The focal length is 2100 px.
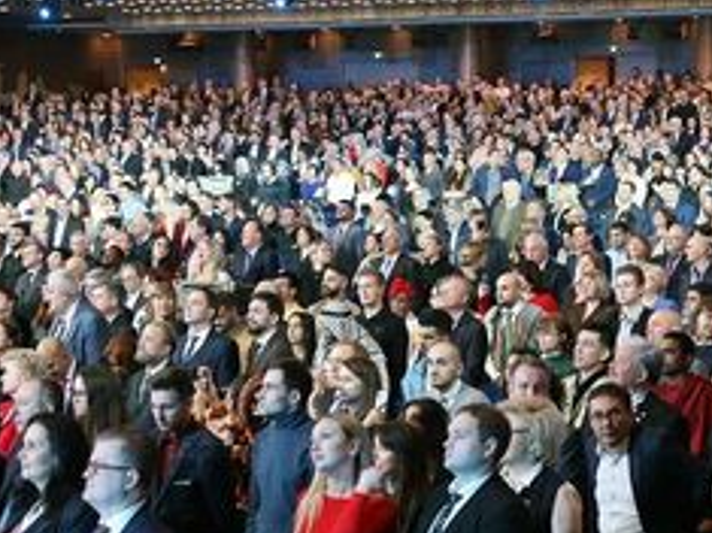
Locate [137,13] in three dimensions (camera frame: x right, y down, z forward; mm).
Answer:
(-3453, -4015, 33884)

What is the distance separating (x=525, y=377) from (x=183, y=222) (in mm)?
9955

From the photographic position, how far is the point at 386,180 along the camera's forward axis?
19.2 metres

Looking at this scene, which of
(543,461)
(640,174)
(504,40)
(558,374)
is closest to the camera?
(543,461)

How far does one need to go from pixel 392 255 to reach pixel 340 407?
537cm

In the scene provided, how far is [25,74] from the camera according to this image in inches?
1381

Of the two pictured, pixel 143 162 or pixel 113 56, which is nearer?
pixel 143 162

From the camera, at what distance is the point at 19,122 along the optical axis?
86.2 ft

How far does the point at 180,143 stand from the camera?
73.6 feet

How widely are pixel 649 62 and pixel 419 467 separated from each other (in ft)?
83.6

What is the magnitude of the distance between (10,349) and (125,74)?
26382mm

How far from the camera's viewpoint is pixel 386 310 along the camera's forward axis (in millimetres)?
10833

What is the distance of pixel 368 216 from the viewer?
15.8 meters

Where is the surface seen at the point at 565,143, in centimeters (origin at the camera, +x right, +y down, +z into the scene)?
(191, -112, 1913)

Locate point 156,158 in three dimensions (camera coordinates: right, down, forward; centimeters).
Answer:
(-201, -108, 2141)

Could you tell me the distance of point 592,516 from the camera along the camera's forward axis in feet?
22.4

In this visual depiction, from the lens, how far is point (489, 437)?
18.0ft

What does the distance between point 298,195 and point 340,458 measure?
13.9 meters

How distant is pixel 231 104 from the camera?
26679 millimetres

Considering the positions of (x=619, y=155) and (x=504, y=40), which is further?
(x=504, y=40)

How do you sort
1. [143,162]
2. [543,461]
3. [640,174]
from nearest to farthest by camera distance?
[543,461]
[640,174]
[143,162]

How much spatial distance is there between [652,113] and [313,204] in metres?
4.83

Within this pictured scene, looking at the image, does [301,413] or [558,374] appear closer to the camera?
[301,413]
